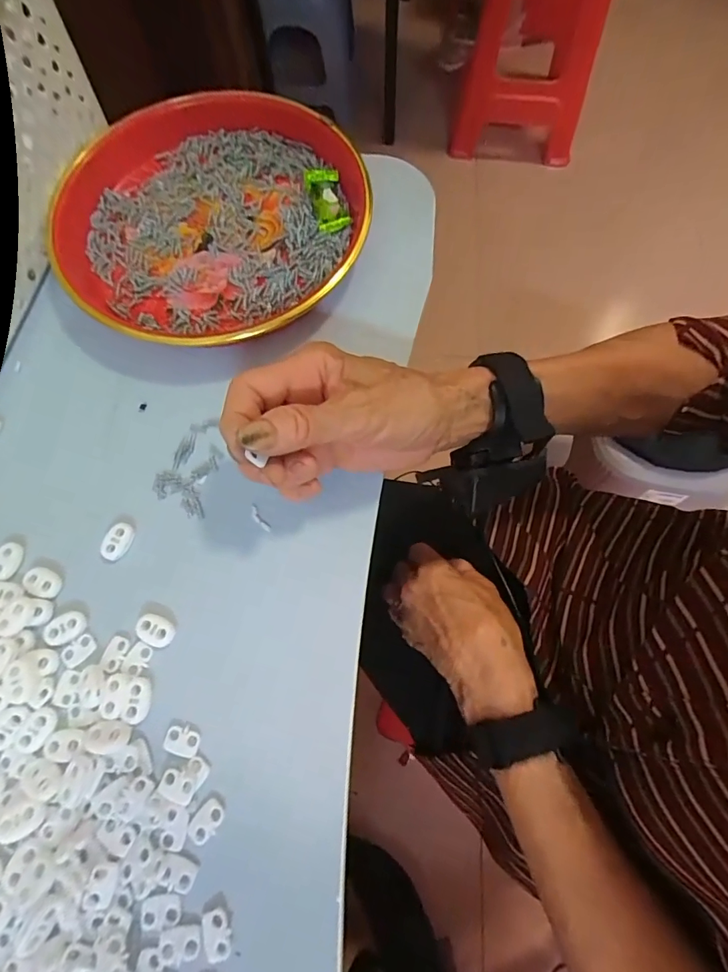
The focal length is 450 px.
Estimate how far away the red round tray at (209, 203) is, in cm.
32.0
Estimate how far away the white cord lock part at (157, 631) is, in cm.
24.6
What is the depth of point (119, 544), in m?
0.262
